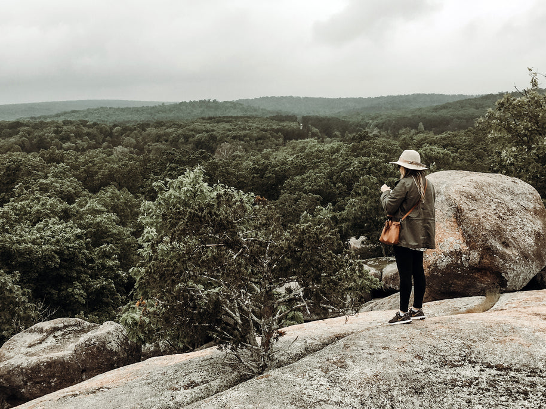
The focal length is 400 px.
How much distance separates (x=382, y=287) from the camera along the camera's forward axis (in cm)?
2208

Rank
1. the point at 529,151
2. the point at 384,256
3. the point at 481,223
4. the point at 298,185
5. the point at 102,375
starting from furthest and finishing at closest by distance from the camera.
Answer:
the point at 298,185 → the point at 384,256 → the point at 529,151 → the point at 481,223 → the point at 102,375

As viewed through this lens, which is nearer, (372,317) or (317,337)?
(317,337)

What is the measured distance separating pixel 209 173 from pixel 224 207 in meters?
47.8

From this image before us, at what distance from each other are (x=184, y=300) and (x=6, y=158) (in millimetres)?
53091

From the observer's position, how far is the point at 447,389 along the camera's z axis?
17.7 feet

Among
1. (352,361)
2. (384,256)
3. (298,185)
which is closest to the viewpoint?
(352,361)

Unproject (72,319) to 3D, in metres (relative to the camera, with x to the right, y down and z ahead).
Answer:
(-7.20, 4.15, 14.30)

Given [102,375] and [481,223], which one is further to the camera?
[481,223]

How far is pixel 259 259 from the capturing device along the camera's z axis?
6957 mm

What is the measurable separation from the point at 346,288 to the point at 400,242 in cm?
123

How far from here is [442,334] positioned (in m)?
6.72

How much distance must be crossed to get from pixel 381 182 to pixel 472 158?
17.3 m

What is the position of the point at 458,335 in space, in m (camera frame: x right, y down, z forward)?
(3.10, 2.20, 6.65)

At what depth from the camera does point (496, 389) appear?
5.33 m

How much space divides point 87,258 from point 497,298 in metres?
26.8

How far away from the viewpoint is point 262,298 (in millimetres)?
6918

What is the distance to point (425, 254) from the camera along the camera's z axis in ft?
40.3

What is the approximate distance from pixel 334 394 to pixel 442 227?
27.0 ft

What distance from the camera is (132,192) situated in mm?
59204

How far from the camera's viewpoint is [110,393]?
22.8ft

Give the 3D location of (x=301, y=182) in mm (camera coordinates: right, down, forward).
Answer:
(3629, -2753, 50472)

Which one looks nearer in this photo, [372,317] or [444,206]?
[372,317]
